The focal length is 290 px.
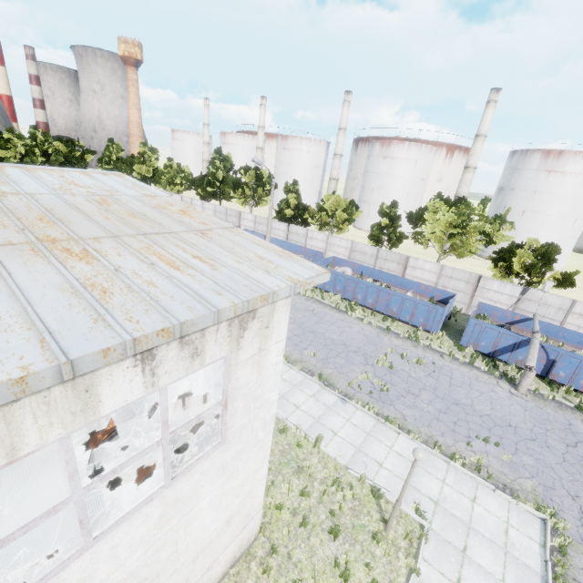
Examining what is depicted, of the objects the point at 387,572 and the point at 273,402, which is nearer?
the point at 273,402

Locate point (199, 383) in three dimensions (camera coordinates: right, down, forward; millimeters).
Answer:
(-2572, 2547, 8109)

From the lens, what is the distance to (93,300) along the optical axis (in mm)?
3207

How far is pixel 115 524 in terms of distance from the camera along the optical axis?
404 centimetres

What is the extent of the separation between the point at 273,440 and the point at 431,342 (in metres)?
14.1

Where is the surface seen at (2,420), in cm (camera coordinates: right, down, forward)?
(-251, 112, 253)

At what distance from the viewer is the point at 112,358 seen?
2701 mm

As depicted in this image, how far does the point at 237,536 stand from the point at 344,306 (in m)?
18.6

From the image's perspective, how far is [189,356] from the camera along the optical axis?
13.1ft

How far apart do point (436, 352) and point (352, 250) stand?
15189 millimetres

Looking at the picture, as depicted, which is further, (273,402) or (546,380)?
(546,380)

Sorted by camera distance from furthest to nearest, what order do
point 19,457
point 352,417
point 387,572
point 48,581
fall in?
1. point 352,417
2. point 387,572
3. point 48,581
4. point 19,457

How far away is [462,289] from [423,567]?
2241 centimetres

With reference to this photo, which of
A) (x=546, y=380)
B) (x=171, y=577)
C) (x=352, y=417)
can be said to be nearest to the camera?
(x=171, y=577)

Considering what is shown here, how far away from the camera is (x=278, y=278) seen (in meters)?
4.77

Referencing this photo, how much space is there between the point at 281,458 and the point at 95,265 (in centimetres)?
973

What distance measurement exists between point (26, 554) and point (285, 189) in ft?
142

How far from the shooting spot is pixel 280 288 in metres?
4.45

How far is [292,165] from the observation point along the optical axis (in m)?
68.9

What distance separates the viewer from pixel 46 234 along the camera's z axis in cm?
442

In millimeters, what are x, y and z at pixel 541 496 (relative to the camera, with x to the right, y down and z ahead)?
(9161, 7526, 10680)

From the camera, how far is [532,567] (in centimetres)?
855
